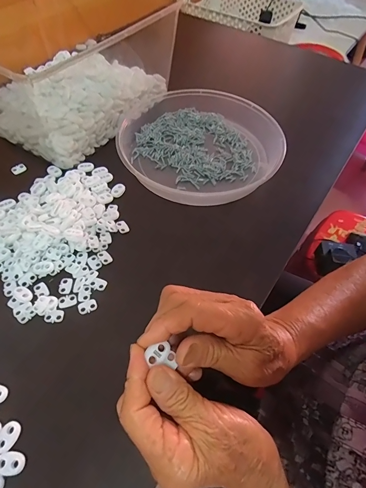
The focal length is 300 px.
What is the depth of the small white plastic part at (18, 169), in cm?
43.0
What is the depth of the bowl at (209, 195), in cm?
44.9
